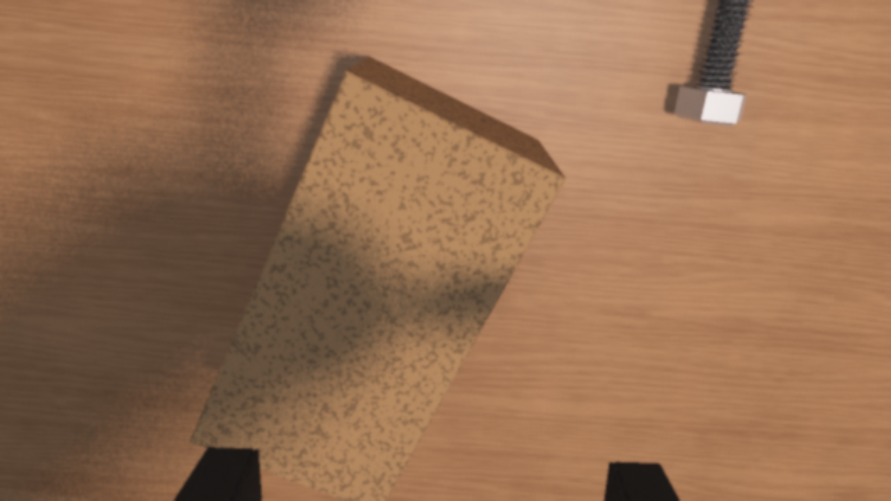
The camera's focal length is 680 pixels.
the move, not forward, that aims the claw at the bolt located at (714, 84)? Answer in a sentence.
It needs 0.111m to the right and 0.062m up.

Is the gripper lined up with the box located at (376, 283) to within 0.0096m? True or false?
false

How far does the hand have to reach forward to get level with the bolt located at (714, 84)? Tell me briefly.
0.171m from the fingertips.

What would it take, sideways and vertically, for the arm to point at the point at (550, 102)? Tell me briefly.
0.047m to the right and 0.053m up, roughly.

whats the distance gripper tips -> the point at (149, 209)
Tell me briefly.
Close to 0.231m.

